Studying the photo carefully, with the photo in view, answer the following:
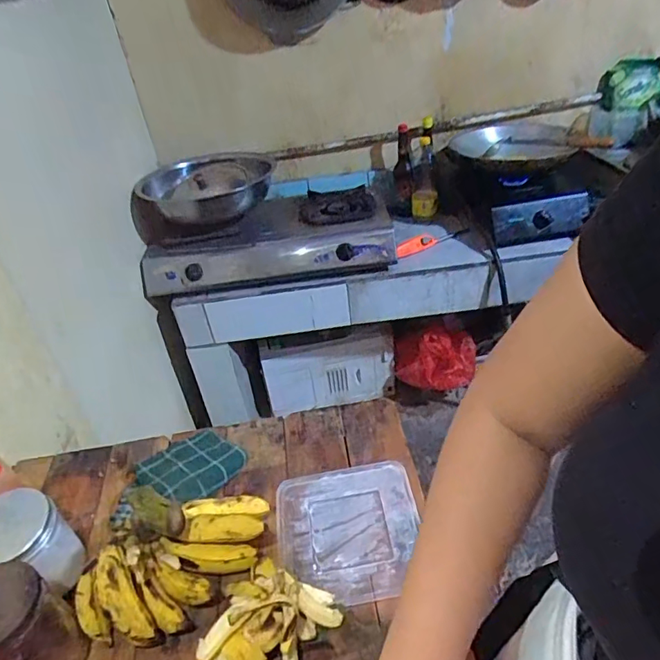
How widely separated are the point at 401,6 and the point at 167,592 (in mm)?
1657

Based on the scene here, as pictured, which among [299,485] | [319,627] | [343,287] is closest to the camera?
[319,627]

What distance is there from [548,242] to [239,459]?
109.6 centimetres

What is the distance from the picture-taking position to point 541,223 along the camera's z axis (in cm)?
142.0

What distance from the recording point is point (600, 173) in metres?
1.444

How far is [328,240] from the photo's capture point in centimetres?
139.4

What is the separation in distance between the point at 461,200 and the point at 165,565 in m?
1.369

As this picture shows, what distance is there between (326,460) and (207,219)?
0.876 meters

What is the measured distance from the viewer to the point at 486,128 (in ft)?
5.429

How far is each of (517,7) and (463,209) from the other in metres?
0.586

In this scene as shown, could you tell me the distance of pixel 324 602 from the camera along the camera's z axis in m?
0.535

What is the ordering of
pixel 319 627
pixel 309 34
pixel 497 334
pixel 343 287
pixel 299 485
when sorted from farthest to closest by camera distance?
pixel 497 334 → pixel 309 34 → pixel 343 287 → pixel 299 485 → pixel 319 627

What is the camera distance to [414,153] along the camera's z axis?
165.8 centimetres

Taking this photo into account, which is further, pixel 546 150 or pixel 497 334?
pixel 497 334

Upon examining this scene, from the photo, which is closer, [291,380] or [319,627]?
[319,627]

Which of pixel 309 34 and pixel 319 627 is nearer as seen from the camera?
pixel 319 627

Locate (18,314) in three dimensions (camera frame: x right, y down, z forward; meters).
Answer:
(-0.516, -0.026, 0.829)

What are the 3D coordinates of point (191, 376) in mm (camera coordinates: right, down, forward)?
(-414, 139, 1495)

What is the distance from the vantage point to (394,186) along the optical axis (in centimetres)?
169.1

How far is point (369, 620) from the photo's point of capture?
0.507 m

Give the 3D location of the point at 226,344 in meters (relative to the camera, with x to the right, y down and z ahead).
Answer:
(-0.303, 0.044, 1.470)

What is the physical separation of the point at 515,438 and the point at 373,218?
1.155 meters

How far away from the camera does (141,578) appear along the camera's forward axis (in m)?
0.529
